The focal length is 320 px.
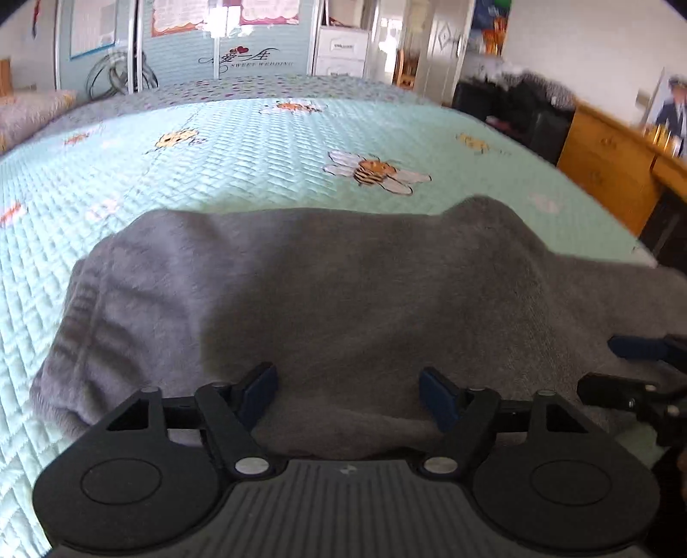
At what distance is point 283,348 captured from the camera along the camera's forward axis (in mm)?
153

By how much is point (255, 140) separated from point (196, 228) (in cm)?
34.3

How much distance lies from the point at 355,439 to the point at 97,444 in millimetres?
97

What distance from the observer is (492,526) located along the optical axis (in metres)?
0.043

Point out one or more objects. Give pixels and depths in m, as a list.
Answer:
- grey knitted garment (344,301): 0.177 m
- wooden dresser (610,163): 0.804 m

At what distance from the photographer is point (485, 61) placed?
5.992 feet

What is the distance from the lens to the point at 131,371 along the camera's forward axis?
4.94 inches

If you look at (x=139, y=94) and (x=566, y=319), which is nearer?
(x=566, y=319)

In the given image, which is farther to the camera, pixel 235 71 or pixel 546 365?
pixel 235 71

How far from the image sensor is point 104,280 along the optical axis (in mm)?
147

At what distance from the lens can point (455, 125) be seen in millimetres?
680

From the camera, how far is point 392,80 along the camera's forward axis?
3.652 meters

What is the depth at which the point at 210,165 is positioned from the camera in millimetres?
365

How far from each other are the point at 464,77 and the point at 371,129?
2122 mm

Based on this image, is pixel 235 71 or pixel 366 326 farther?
pixel 235 71

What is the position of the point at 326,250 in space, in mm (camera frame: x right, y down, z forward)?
(-14, -29, 194)

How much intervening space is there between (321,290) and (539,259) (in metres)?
0.181

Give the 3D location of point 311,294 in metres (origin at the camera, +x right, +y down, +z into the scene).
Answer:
(-0.020, -0.002, 0.174)
